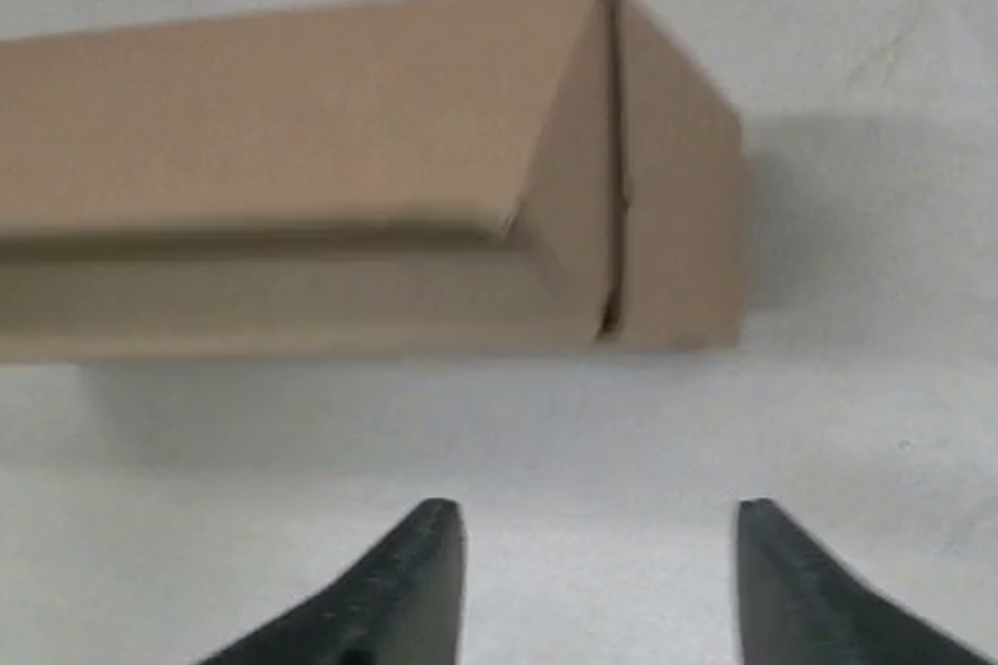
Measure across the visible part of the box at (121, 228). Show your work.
True size ≈ 5.4 cm
Edge pixels: (118, 29), (124, 355)
Size in pixels = sqrt((124 - 118)^2 + (355 - 29)^2) = 326 px
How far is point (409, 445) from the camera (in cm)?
28.0
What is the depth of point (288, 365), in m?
0.284
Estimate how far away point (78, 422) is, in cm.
29.8
